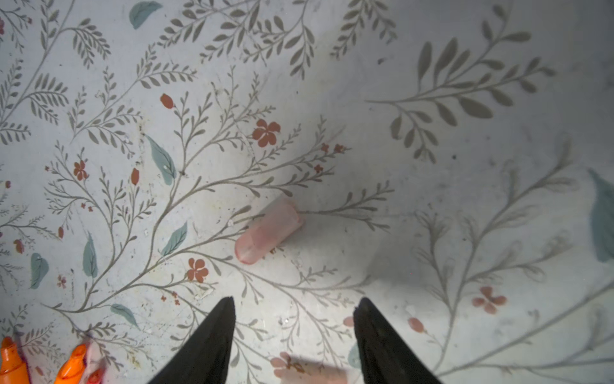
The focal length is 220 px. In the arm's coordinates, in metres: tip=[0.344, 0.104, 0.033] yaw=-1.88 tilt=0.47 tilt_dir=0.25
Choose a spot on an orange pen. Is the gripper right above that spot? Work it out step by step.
Orange pen: at (73, 368)
Spot straight below the gripper: (304, 283)
Offset right in the image: about -0.174 m
Offset up in the image: about -0.081 m
Image right, in the arm's axes = (cos(yaw), sin(yaw)) = (cos(-1.88), sin(-1.88)) = (-0.304, -0.953)
Image up, in the arm's axes = (-sin(yaw), cos(yaw)) = (0.953, -0.304)
Move = offset right * image right + offset up * image up = -0.174 * (-0.304, -0.953) + (-0.081) * (0.953, -0.304) = (-0.024, 0.190) m
Target = tip + move = (0.344, 0.104) + (-0.024, 0.190) = (0.320, 0.294) m
Length of the move = sqrt((-0.024)^2 + 0.190^2) = 0.192 m
Lined up (within 0.02 m)? 0.192 >= 0.02, so no
